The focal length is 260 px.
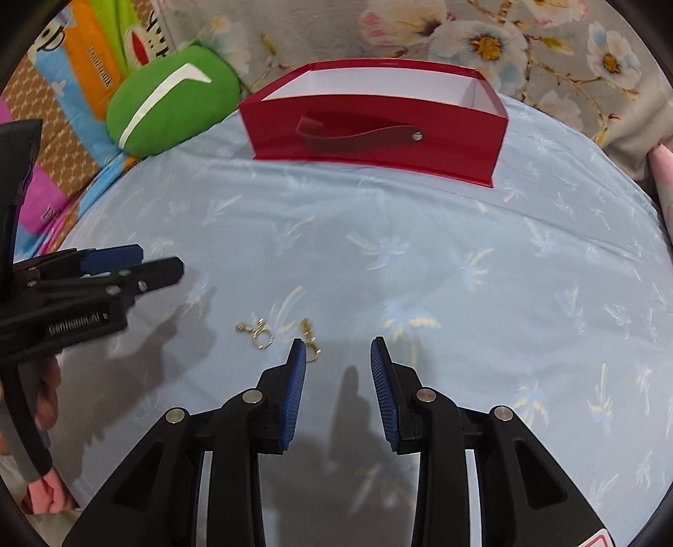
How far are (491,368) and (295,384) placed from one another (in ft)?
0.413

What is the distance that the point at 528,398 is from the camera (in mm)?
123

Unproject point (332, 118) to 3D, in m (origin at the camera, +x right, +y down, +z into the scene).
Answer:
(-0.007, -0.185, 0.252)

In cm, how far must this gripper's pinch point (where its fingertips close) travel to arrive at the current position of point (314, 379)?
3.4

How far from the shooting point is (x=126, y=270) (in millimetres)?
105

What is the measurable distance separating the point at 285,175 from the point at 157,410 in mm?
267

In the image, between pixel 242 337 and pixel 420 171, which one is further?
pixel 420 171

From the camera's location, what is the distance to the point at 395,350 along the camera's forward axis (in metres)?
0.157

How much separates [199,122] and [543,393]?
73.1 cm

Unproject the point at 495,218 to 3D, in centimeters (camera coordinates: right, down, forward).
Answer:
(15.0, -6.2, 21.1)

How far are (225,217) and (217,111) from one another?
1.444 feet

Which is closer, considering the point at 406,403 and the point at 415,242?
the point at 406,403

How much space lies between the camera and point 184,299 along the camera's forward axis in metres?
0.196

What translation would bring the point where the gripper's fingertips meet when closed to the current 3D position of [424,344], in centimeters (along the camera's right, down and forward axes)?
(5.4, 0.3, 2.8)

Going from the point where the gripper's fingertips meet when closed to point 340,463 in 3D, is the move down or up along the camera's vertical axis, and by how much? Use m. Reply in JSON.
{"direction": "down", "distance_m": 0.063}

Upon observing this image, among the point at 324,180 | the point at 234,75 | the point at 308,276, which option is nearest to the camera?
the point at 308,276

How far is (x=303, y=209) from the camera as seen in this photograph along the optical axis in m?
0.244

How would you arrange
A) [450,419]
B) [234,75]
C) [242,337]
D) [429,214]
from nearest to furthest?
[450,419] → [242,337] → [429,214] → [234,75]

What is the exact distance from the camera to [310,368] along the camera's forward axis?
155 millimetres

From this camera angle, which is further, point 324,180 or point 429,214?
point 324,180

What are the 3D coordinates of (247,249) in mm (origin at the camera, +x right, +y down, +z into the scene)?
(-80, -30, 222)

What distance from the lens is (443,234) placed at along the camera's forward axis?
0.210 metres

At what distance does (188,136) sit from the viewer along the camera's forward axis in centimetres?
47.0

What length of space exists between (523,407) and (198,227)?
0.332 meters

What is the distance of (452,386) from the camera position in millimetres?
138

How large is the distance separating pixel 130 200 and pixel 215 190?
21.4 centimetres

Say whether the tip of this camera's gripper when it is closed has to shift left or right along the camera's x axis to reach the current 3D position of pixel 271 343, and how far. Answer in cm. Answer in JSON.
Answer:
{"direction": "left", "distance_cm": 4.5}
